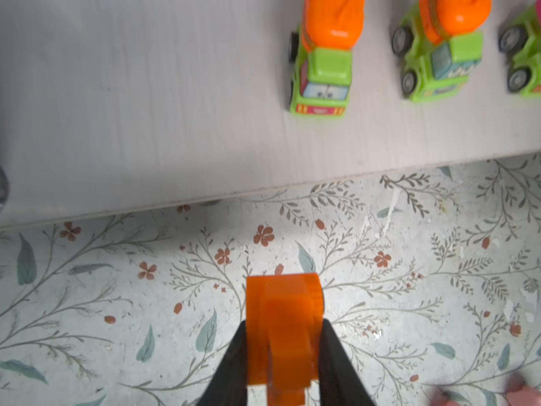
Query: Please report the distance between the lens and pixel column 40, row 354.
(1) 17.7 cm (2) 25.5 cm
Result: 1
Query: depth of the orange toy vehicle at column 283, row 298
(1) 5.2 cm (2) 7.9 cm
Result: 2
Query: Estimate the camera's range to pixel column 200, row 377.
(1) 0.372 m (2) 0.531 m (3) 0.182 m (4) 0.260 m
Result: 3
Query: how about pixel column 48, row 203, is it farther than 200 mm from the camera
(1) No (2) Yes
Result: 1
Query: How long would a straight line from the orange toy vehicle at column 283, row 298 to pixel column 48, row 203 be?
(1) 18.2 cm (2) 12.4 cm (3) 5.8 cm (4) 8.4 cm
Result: 2
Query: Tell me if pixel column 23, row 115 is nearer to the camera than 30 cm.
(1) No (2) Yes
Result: 2
